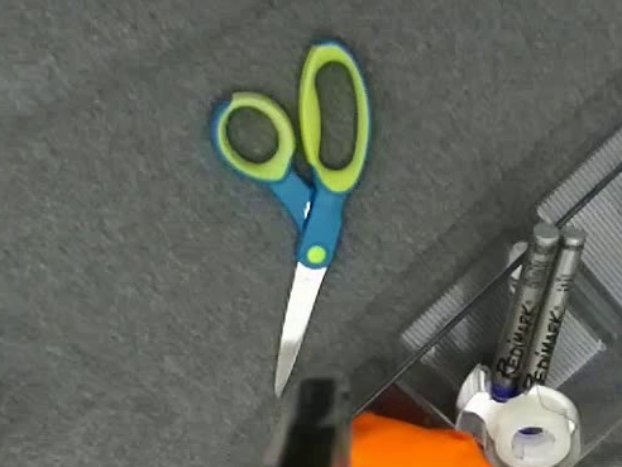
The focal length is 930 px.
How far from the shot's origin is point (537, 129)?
529 mm

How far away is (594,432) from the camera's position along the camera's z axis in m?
0.546

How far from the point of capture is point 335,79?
50.5cm

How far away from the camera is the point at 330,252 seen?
52.8cm

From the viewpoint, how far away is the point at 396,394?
1.679ft

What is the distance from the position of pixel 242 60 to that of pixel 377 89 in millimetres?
73

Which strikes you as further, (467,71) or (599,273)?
(599,273)

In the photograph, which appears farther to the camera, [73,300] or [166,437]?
[166,437]

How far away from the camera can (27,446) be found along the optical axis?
1.788 feet

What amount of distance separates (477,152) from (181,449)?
0.248m

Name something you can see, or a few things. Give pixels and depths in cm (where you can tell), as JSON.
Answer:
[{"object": "loose scissors", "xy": [321, 232], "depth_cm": 52.2}, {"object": "clear tray", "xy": [621, 261]}]

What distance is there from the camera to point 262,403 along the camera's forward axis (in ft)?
1.834

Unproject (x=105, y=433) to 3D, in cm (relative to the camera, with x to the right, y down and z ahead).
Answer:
(-11.8, 11.7, 55.0)

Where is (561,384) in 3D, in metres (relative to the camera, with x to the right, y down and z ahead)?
(0.158, 0.095, 0.567)

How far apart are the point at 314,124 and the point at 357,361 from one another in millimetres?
149

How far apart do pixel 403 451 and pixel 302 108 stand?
19.2 cm

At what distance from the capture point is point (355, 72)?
0.495 metres
